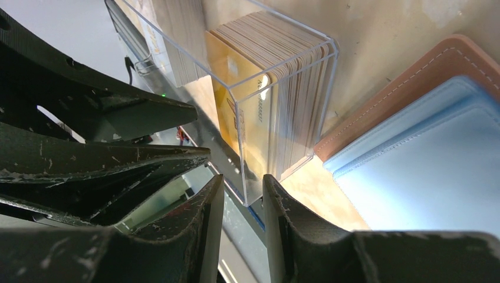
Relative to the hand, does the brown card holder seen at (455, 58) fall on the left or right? Easy: right.
